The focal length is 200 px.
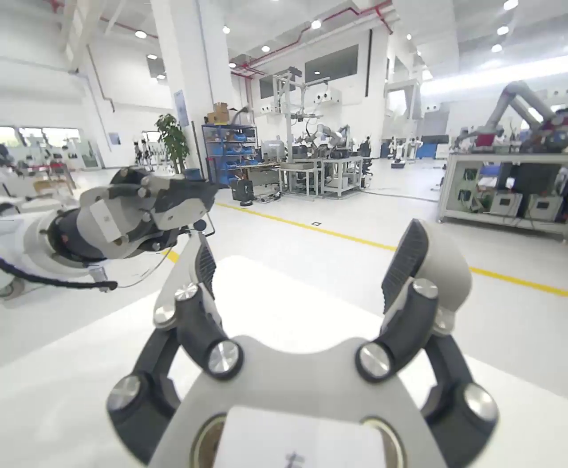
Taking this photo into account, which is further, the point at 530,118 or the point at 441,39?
the point at 441,39

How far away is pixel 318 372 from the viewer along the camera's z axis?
0.054 metres

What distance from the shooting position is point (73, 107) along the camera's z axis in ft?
15.928

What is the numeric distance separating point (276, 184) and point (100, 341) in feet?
14.500

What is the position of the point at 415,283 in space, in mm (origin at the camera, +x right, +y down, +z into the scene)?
(41, 23, 71)

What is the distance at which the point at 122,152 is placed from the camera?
18.270 ft

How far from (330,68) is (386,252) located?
657.3 centimetres

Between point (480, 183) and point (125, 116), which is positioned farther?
point (125, 116)

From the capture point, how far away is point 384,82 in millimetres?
5727

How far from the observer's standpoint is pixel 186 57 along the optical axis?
376.7 cm

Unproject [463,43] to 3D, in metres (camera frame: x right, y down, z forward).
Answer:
(4.304, -4.665, 5.250)

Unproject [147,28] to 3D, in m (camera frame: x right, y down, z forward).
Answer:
(-3.926, -4.901, 5.063)

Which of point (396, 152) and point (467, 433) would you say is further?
point (396, 152)

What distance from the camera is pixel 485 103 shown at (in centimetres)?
523.5

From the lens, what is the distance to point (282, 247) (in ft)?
7.252

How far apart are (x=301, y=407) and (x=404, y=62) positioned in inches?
318.15

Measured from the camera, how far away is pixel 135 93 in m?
5.495

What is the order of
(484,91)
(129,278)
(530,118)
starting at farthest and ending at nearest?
(484,91)
(530,118)
(129,278)

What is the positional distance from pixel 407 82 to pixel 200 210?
25.092 ft

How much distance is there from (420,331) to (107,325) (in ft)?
2.286

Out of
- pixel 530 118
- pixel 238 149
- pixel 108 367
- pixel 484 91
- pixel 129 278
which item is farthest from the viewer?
pixel 484 91

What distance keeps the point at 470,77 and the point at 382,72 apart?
233.1 cm

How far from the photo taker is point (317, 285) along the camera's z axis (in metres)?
1.632
